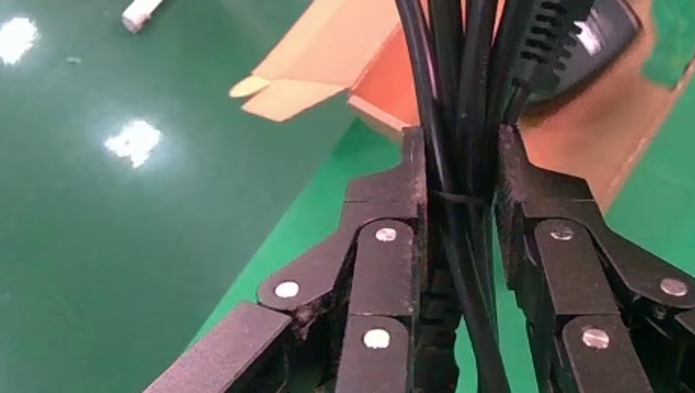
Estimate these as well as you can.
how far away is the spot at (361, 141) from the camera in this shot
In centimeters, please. 47.8 centimeters.
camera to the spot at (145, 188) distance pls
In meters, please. 1.465 meters.
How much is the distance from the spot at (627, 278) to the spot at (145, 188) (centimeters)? 143.8 centimeters.
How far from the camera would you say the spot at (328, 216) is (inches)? 18.5 inches.
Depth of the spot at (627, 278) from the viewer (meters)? 0.107 meters.
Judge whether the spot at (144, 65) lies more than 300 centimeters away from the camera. No.
